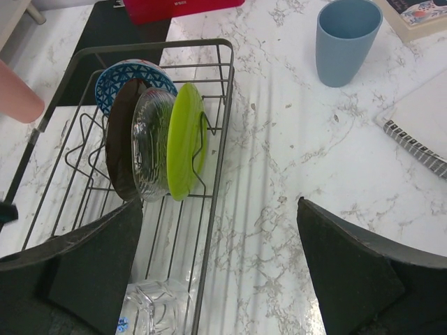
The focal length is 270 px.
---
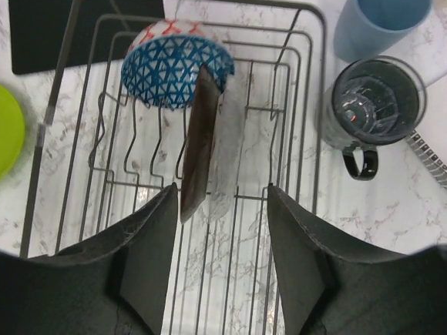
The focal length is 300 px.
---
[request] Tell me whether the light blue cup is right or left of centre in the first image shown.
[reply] right
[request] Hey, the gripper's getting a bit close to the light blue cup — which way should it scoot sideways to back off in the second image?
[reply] left
